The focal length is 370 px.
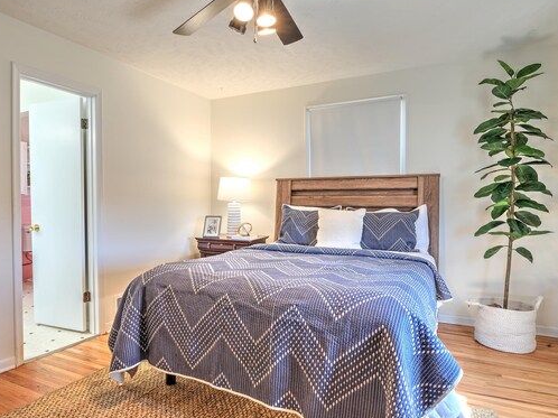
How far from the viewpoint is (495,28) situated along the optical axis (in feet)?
9.13

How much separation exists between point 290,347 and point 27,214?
16.7ft

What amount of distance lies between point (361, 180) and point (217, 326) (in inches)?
91.0

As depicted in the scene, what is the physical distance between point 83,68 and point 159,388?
247cm

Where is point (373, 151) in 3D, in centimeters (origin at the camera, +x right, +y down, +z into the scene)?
(91, -56, 371)

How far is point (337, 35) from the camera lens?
283cm

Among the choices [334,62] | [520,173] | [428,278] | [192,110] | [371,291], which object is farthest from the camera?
[192,110]

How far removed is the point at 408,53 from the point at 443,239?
5.41 feet

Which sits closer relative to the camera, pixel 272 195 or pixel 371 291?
pixel 371 291

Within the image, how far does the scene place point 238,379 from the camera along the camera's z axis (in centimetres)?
171

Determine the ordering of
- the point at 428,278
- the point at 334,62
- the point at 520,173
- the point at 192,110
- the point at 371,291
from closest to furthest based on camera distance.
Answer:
the point at 371,291 < the point at 428,278 < the point at 520,173 < the point at 334,62 < the point at 192,110

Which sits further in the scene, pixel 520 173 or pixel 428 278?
pixel 520 173

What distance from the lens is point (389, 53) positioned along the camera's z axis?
10.5ft

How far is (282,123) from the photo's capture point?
4.11 metres

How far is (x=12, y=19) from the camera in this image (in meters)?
2.38

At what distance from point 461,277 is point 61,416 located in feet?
10.5

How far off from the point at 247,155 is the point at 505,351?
298 centimetres

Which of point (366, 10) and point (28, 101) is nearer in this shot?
point (366, 10)

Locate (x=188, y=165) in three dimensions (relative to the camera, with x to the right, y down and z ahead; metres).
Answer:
(-1.02, -0.49, 4.13)

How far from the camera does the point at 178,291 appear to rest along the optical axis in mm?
1910

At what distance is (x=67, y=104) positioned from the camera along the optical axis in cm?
307

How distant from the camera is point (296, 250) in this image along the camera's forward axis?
9.51ft

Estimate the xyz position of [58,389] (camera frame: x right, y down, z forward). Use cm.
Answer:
(-132, 108, 216)
